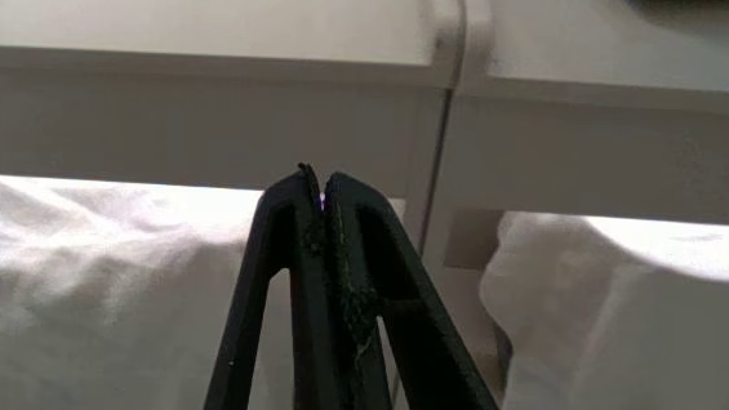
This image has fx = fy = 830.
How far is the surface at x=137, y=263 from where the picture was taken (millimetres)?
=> 774 mm from the camera.
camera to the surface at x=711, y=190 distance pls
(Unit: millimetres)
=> Estimated at 547 mm.
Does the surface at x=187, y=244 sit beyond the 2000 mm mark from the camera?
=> No.
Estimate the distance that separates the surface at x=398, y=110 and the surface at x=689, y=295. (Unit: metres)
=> About 0.393 m, straight-line.
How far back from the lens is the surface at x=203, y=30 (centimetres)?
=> Estimated at 50.0 cm.
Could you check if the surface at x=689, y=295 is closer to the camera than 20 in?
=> No.
